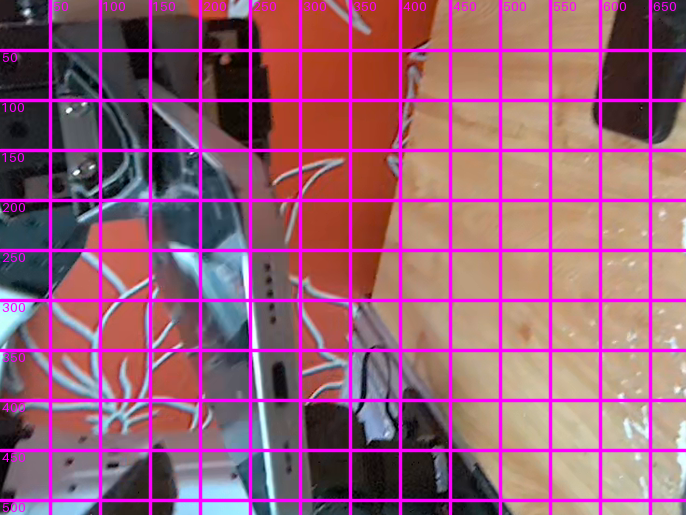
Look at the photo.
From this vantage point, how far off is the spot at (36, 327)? 80.9 cm
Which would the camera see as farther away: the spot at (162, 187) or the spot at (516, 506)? the spot at (516, 506)
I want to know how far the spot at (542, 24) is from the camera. 51.3 cm
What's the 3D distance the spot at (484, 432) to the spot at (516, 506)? 6.5 cm
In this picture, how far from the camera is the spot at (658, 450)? 36.1 cm
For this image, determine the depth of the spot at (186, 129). 16.1 cm
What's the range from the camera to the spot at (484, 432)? 54.4 cm
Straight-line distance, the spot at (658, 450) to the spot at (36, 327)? 69.1 cm
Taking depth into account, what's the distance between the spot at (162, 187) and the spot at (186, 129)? 2.7 cm
